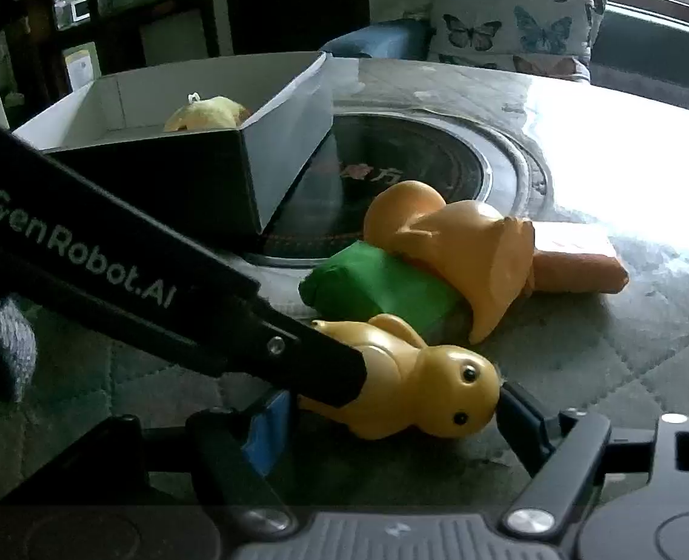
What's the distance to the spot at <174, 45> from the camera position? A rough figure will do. 239 cm
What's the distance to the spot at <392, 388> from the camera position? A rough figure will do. 13 cm
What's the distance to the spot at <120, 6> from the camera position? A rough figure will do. 208 cm
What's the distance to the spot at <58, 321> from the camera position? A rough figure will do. 23 cm
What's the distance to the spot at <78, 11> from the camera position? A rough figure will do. 311 cm
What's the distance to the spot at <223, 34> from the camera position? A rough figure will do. 225 cm
